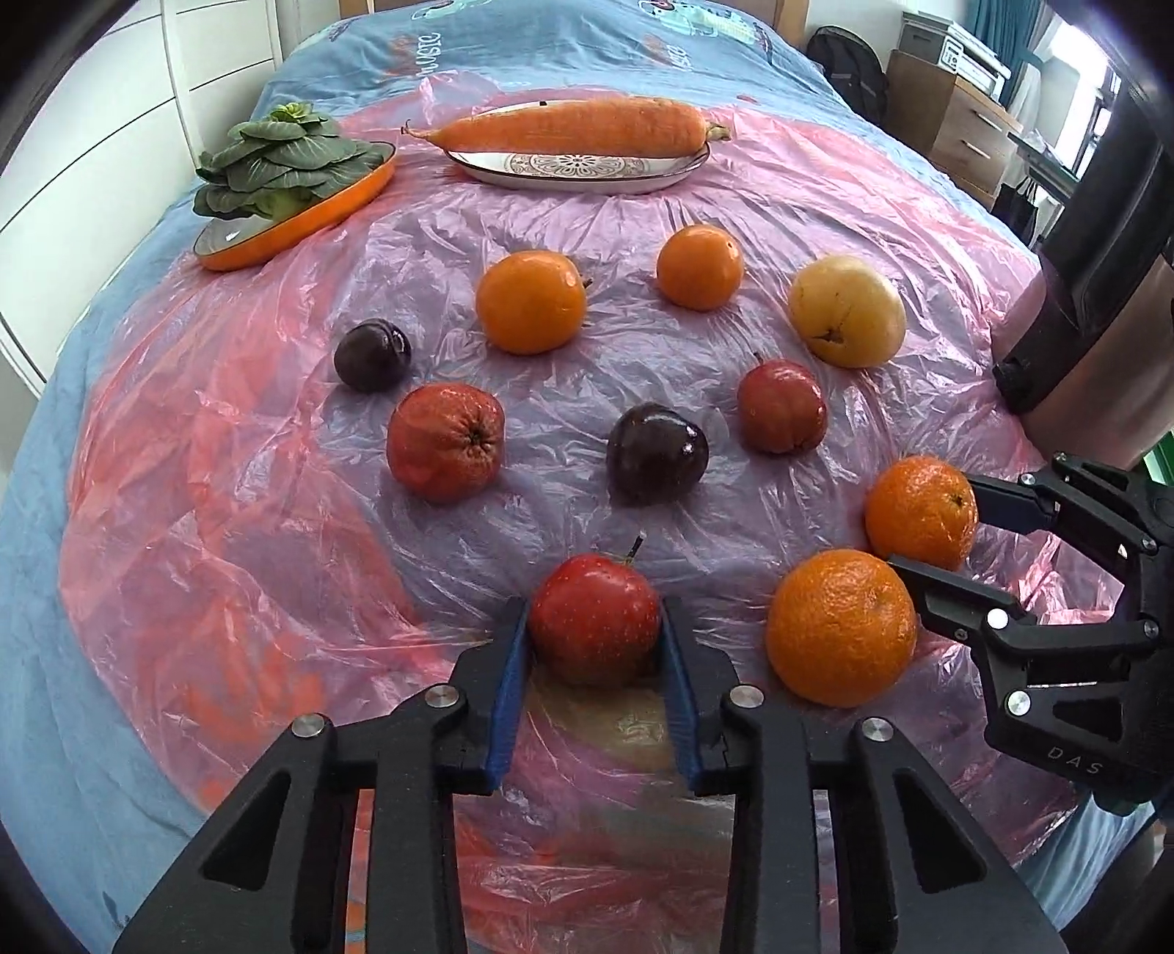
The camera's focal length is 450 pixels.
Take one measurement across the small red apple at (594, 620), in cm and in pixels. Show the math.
Real span ≈ 3.4 cm
Endpoints: (577, 554), (613, 688)
Apparent span = √((613 - 577)² + (688 - 554)²) = 139 px
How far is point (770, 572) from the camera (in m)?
0.12
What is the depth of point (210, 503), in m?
0.11
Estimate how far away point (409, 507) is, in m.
0.12
